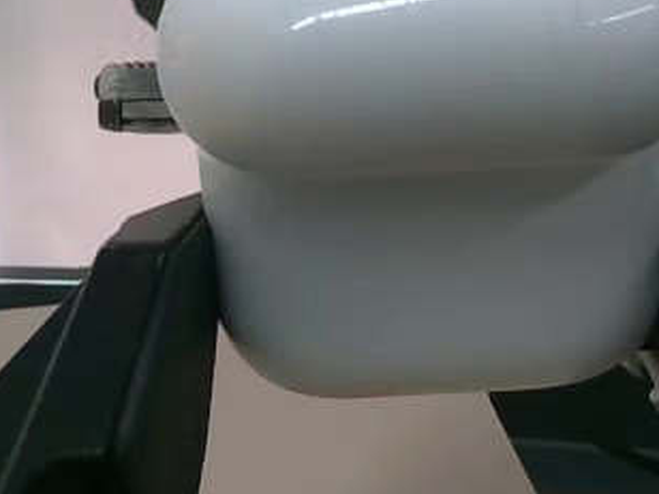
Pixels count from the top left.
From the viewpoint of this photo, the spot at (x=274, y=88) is 0.07 metres away.
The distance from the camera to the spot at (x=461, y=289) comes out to 0.09 metres.
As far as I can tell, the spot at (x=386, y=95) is 0.07 metres from the camera.
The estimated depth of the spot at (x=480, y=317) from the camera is 0.09 metres.
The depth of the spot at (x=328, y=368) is 0.09 metres.
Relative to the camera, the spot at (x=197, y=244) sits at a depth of 0.09 metres.
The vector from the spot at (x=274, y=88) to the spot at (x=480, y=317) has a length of 0.03 metres.
